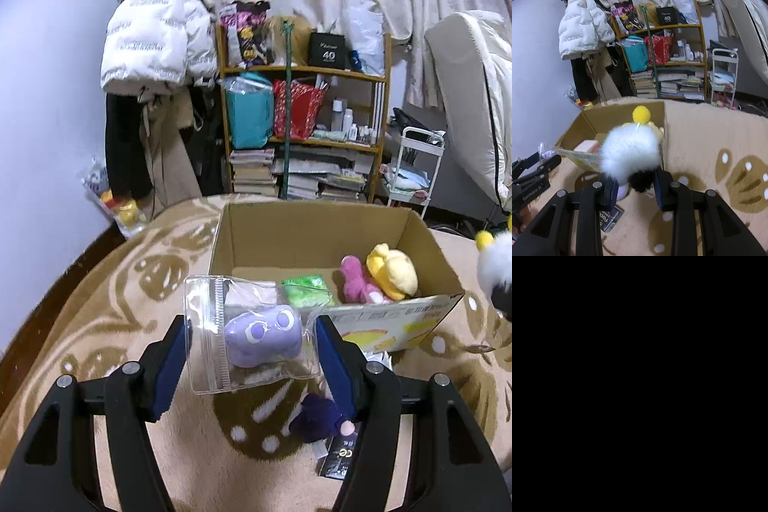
Input: How far off is the beige patterned blanket at (725, 142) from whoever took this picture?
A. 45 inches B. 22 inches C. 11 inches
Output: C. 11 inches
Input: How far is the beige patterned blanket at (725, 142) located from the fluffy white plush at (630, 151)?
A. 12 inches B. 8 inches
Output: A. 12 inches
Input: Of the fluffy white plush at (630, 151) and point (549, 90), which sits deeper in the scene?
A. point (549, 90) B. the fluffy white plush at (630, 151)
Output: A. point (549, 90)
Input: Depth to point (679, 85), please.
A. 40 inches B. 66 inches C. 24 inches D. 15 inches
Output: A. 40 inches
Input: Compared with point (710, 46), is point (619, 203) closer to the camera?
A. No B. Yes
Output: B. Yes
Input: What depth does the camera see point (690, 141) at?
A. 26 inches B. 12 inches C. 56 inches D. 121 inches
Output: B. 12 inches
Input: Point (706, 132) is how far from the camera?
A. 13 inches B. 2 inches C. 6 inches D. 3 inches
Output: A. 13 inches
Input: depth of point (727, 73)
A. 14 inches B. 28 inches C. 7 inches
Output: B. 28 inches
